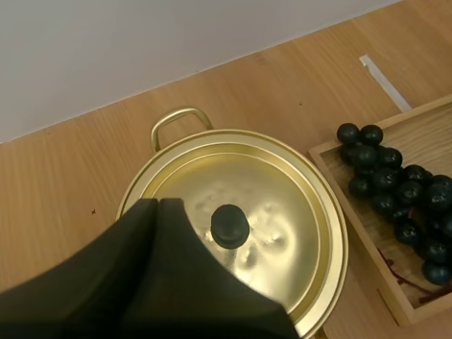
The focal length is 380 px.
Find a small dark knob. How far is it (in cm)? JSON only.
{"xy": [228, 220], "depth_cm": 25.2}
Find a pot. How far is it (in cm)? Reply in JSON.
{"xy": [263, 208], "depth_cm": 28.1}
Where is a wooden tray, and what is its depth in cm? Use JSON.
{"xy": [438, 136], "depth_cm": 37.1}
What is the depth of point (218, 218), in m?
0.254
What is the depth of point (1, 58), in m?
0.321
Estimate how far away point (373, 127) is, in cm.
34.5
